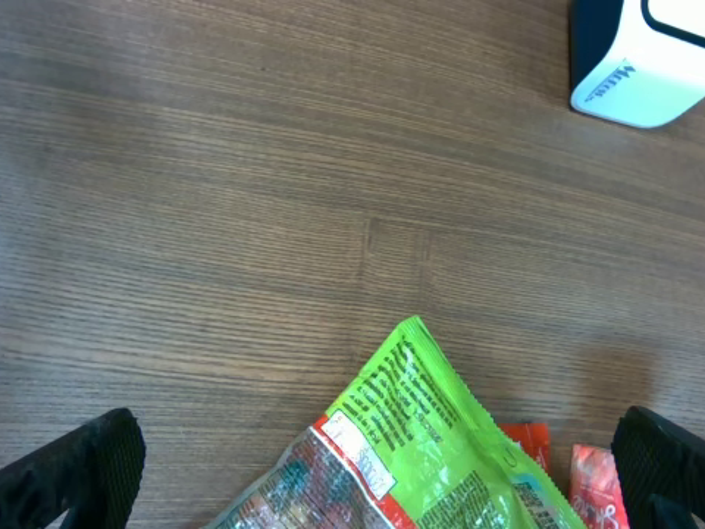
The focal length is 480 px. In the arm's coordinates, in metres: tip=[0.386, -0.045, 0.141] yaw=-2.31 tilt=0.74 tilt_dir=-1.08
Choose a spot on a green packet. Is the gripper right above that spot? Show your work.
Green packet: at (404, 462)
Going straight down, the gripper lands at: (286, 401)
Error right in the image ≈ 0.055 m
Error up in the image ≈ -0.027 m
Image right, in the arm's axes = (cos(yaw), sin(yaw)) = (cos(-2.31), sin(-2.31)) = (-0.674, -0.739)
Image up, in the arm's axes = (-sin(yaw), cos(yaw)) = (0.739, -0.674)
Move = error right * image right + error up * image up = 0.055 * (-0.674, -0.739) + (-0.027) * (0.739, -0.674) = (-0.057, -0.022) m
Goal = tip + move = (0.386, -0.045) + (-0.057, -0.022) = (0.329, -0.067) m
Length of the move = sqrt((-0.057)^2 + (-0.022)^2) = 0.061 m
Lined up (within 0.02 m)? 0.061 >= 0.02, so no
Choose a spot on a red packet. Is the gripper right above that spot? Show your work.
Red packet: at (529, 434)
Going straight down, the gripper lands at: (286, 401)
Error right in the image ≈ 0.138 m
Error up in the image ≈ -0.018 m
Image right, in the arm's axes = (cos(yaw), sin(yaw)) = (cos(-2.31), sin(-2.31)) = (-0.674, -0.739)
Image up, in the arm's axes = (-sin(yaw), cos(yaw)) = (0.739, -0.674)
Move = error right * image right + error up * image up = 0.138 * (-0.674, -0.739) + (-0.018) * (0.739, -0.674) = (-0.106, -0.090) m
Goal = tip + move = (0.386, -0.045) + (-0.106, -0.090) = (0.280, -0.135) m
Length of the move = sqrt((-0.106)^2 + (-0.090)^2) = 0.139 m
Lined up (within 0.02 m)? 0.139 >= 0.02, so no
